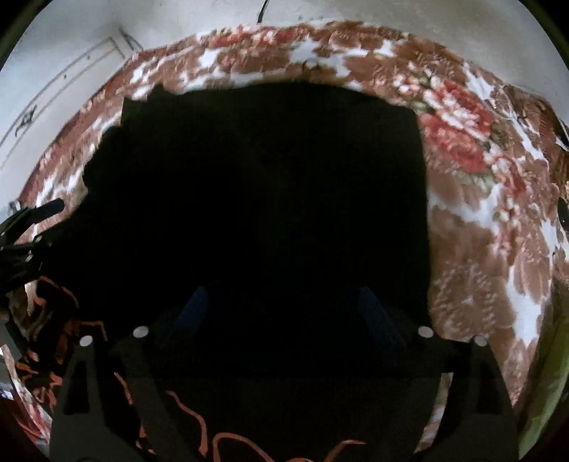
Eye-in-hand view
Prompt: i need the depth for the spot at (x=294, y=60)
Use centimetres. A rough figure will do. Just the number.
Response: 40

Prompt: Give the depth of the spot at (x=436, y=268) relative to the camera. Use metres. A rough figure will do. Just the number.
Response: 0.19

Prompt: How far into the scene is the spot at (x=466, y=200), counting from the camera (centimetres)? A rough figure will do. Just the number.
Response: 22

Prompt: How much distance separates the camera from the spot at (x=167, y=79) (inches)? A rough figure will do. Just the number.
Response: 17

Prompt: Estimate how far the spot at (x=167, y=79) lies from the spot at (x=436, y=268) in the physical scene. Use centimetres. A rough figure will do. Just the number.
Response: 71

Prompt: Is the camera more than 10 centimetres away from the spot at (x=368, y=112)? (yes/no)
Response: yes

